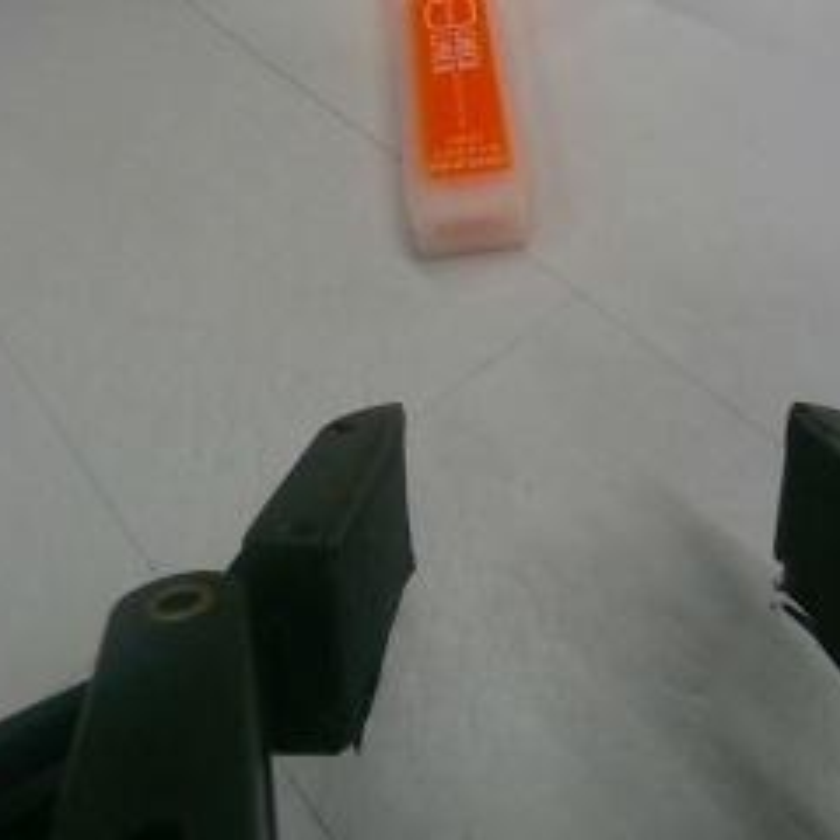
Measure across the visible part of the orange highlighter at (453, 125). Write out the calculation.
Physical size: about 2.3 cm
Endpoints: (404, 128), (512, 122)
Apparent size = sqrt((512 - 404)^2 + (128 - 122)^2) = 108 px
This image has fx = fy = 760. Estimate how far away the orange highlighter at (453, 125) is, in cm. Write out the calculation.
Depth = focal length * physical size / apparent size = 760 * 2.3 / 108 = 16.2 cm
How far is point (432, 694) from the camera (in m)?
0.115
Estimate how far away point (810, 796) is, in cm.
10.4
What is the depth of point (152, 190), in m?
0.180
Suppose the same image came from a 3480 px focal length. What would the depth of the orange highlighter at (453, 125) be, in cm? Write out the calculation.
Depth = focal length * physical size / apparent size = 3480 * 2.3 / 108 = 74.1 cm
